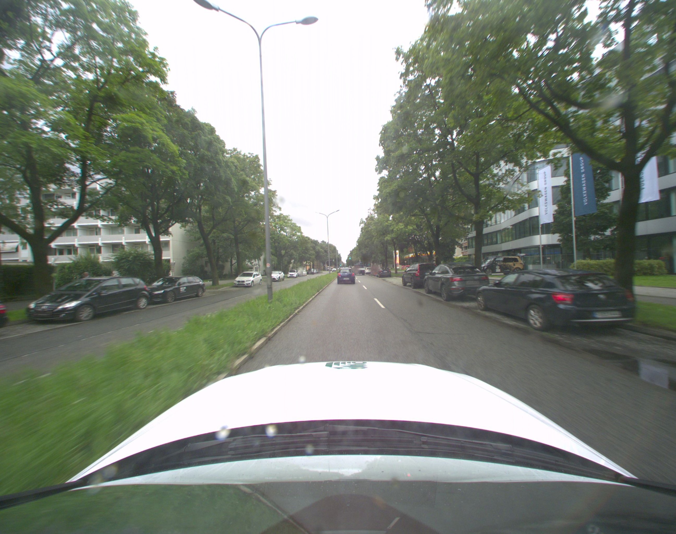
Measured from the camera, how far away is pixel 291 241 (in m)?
48.8

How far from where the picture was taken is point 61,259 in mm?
36223

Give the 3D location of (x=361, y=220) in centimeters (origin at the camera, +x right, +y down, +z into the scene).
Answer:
(360, -864, 4931)

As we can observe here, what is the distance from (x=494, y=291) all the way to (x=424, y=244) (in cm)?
3997

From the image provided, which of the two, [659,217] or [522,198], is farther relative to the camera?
[659,217]

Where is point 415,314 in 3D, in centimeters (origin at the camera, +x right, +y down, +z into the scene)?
(238, 157, 828)

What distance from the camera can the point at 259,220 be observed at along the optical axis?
97.2ft

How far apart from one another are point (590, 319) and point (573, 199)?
2033cm

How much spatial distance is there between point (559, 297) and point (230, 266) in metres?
52.5

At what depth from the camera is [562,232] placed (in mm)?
24547

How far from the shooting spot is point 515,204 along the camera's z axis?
1344cm

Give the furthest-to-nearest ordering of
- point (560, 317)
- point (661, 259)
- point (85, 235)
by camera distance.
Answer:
point (85, 235), point (661, 259), point (560, 317)

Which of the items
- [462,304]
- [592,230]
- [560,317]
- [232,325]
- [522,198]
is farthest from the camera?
[592,230]

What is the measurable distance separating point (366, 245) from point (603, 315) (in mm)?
55647

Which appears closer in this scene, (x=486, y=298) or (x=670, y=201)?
(x=486, y=298)

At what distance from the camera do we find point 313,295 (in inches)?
515

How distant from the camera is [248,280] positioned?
1005 inches

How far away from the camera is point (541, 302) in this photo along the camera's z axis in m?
5.85

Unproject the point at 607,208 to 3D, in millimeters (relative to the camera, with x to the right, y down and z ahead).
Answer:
(20774, -4436, 19880)

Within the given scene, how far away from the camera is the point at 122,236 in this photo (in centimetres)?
3601

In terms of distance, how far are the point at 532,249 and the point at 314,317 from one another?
132 feet

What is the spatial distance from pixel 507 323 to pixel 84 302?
1443cm

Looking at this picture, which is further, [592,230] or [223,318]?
[592,230]
